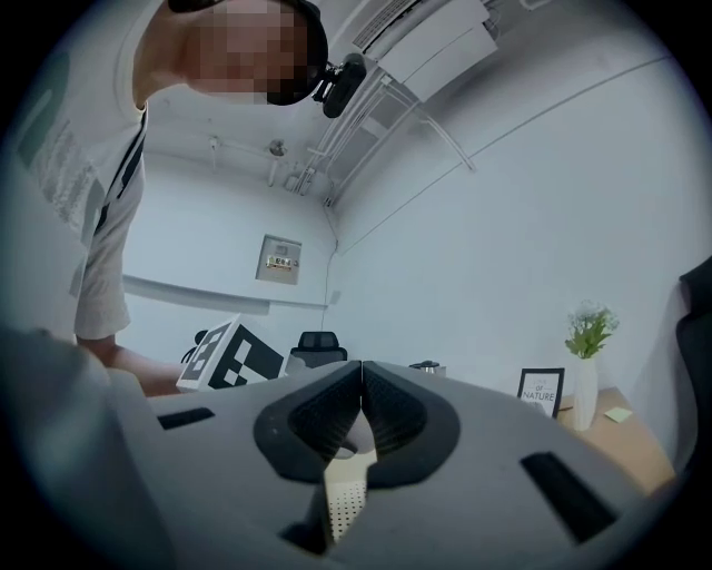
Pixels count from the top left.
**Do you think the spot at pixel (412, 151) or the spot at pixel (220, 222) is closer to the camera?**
the spot at pixel (412, 151)

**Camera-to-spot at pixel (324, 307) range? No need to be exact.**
1.9m

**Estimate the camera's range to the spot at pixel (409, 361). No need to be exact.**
1.0m

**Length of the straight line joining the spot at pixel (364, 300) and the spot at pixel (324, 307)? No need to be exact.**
0.6m

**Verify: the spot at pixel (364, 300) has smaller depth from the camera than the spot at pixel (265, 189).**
yes

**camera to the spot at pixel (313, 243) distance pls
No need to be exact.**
2.0m

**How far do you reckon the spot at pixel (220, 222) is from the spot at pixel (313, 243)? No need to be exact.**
1.1m

